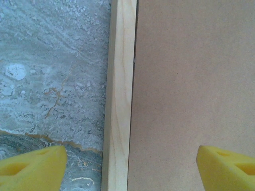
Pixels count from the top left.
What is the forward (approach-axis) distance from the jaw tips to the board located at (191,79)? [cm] 8.9 cm
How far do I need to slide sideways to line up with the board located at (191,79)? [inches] 2.5 in right
